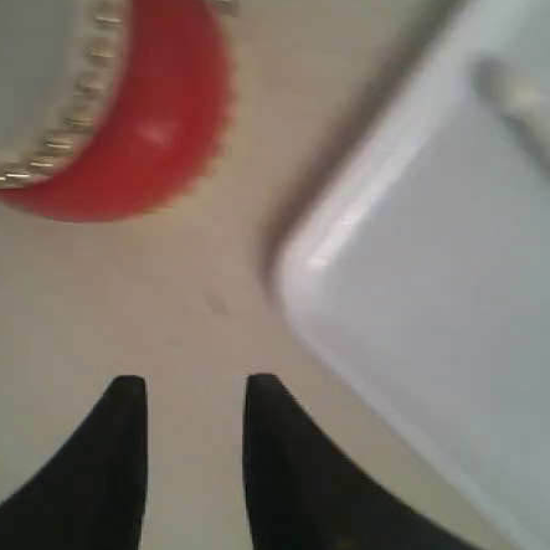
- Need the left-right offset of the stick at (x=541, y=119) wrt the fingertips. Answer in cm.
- Right by 13.2cm.
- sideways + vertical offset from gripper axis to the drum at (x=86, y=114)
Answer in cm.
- Left by 3.6cm, up by 4.4cm.
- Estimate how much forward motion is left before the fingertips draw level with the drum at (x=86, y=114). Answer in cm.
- 11.6cm.
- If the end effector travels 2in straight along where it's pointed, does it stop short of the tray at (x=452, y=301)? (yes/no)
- Yes.
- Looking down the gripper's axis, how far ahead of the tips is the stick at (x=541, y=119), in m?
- 0.133m.
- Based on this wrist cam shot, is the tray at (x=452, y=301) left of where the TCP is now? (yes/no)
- No.
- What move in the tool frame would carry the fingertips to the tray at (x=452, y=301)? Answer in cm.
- Right by 10.4cm, down by 3.0cm, forward by 12.0cm.
